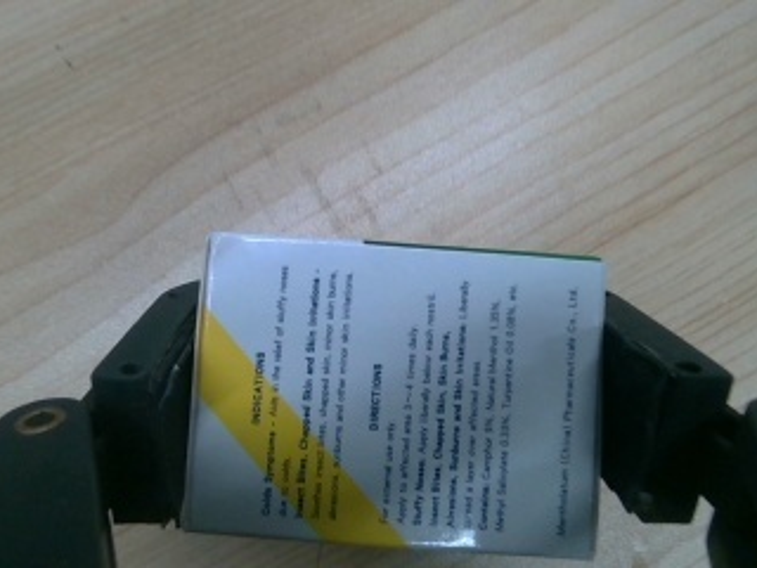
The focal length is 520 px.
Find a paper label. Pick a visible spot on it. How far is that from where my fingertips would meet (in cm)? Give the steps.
Where the fingertips would meet: at (370, 318), depth ≈ 11.4 cm
Paper label: at (393, 420), depth ≈ 7.8 cm
Ahead = object depth − fingertip depth = 7.8 − 11.4 = -3.6 cm
Right of the fingertips ≈ 0.1 cm
Down from the fingertips ≈ 1.3 cm
Straight-line distance = √(ahead² + right² + down²) = √((-3.6)² + 0.1² + 1.3²) = 3.8 cm
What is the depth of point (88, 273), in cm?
12.9
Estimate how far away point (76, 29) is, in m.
0.14
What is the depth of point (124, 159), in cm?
13.3
